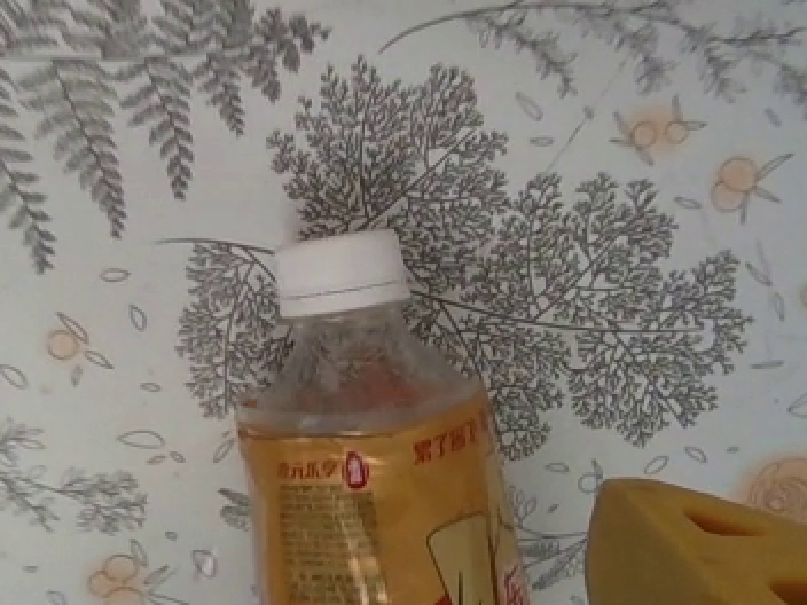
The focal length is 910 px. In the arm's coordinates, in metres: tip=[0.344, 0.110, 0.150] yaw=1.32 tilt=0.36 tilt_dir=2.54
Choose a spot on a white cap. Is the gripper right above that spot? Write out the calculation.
White cap: pixel (338, 273)
Where the gripper would land: (211, 270)
Gap right in the picture ≈ 0.025 m
Gap up in the picture ≈ 0.005 m
Picture right, in the arm's axes = (cos(yaw), sin(yaw)) = (cos(1.32), sin(1.32)) = (0.248, 0.969)
Picture up, in the arm's axes = (-sin(yaw), cos(yaw)) = (-0.969, 0.248)
Move = gap right × picture right + gap up × picture up = 0.025 × (0.248, 0.969) + 0.005 × (-0.969, 0.248) = (0.001, 0.025) m
Goal = tip + move = (0.344, 0.110) + (0.001, 0.025) = (0.345, 0.135) m
Distance to move = √(0.001² + 0.025²) = 0.025 m
Lined up (within 0.02 m)? 0.025 ≥ 0.02, so no
